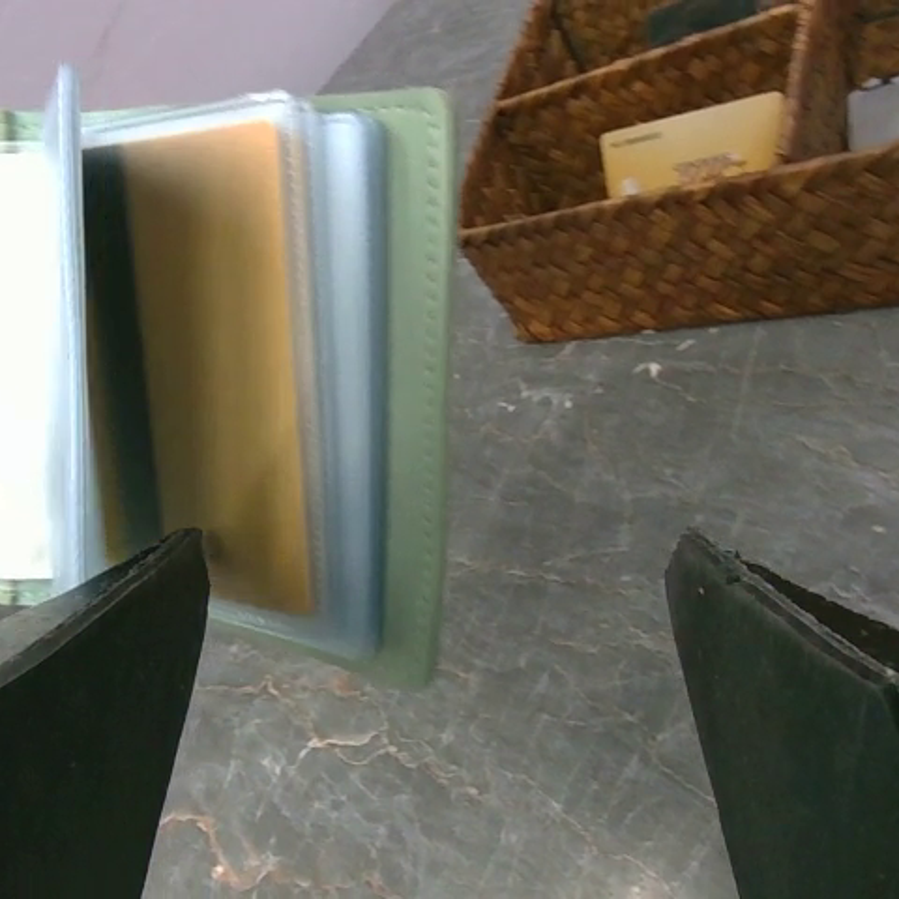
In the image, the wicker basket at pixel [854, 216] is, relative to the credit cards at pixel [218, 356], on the right.
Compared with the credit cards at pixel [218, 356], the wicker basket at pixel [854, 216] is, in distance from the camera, farther.
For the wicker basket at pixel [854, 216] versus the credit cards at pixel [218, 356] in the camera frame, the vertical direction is up.
